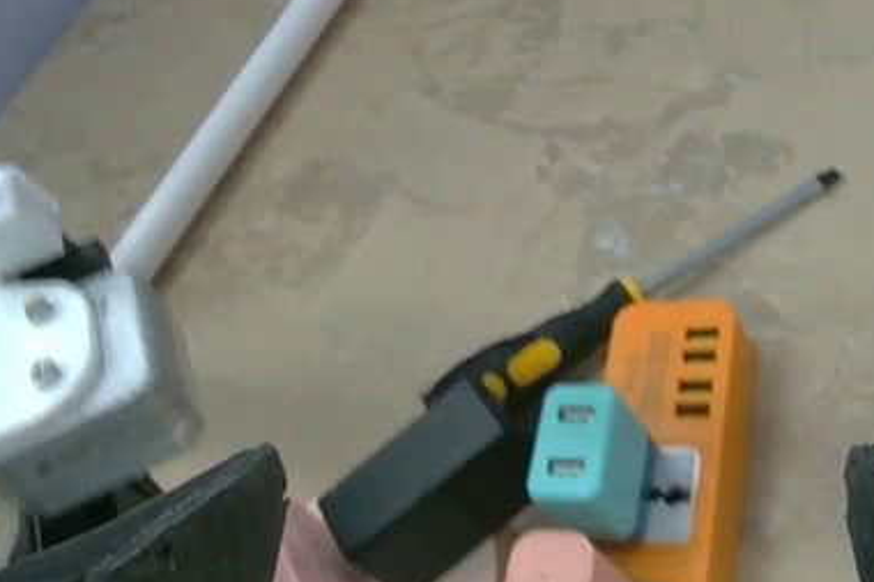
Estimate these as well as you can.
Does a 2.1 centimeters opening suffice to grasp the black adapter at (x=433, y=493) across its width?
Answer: No
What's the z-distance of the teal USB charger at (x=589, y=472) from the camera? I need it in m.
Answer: Around 0.304 meters.
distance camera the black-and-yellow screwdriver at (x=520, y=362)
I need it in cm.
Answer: Around 39.7 centimeters.
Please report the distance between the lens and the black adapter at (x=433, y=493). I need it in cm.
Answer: Roughly 33.1 centimeters from the viewpoint.
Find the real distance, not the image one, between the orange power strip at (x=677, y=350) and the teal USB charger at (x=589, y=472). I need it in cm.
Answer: About 8.1 centimeters, straight-line.
